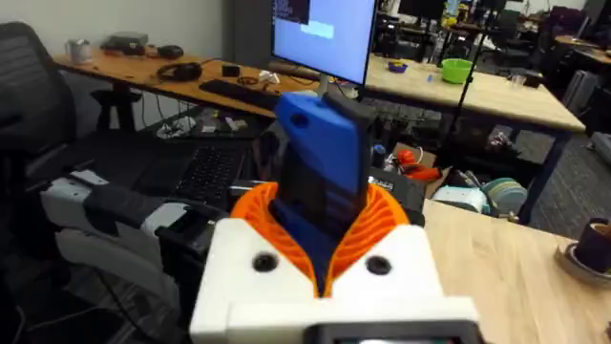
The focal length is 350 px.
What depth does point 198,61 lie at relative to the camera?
2.086 m

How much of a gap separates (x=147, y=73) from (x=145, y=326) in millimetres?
1211

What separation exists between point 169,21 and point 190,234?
2.785 m

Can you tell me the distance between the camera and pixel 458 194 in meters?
0.923

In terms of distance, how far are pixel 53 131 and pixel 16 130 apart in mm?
164

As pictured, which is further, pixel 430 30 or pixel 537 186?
pixel 430 30

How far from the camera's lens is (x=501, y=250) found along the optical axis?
0.730m

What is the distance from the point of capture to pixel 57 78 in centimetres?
166.5

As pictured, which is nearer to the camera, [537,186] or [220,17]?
[537,186]

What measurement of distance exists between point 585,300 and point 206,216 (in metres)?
0.690

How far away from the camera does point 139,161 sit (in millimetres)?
1699

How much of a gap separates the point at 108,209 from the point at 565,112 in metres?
2.520

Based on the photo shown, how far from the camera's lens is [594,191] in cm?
279.7

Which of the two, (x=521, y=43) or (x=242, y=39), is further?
(x=521, y=43)

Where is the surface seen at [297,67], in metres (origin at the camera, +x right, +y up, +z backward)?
(-0.076, 0.613, -2.154)

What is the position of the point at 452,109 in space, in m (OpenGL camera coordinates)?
(0.864, 0.348, -2.123)

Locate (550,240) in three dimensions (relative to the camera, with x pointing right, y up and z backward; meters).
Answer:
(0.539, -0.165, -0.782)

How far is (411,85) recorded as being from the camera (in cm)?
232.7

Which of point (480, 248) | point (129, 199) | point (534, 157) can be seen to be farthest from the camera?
point (534, 157)

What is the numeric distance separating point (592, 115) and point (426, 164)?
407.3 cm

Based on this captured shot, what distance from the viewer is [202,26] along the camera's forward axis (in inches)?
121.59

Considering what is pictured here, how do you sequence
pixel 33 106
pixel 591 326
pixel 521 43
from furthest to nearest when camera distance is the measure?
pixel 521 43
pixel 33 106
pixel 591 326

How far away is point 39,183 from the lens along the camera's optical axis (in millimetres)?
425
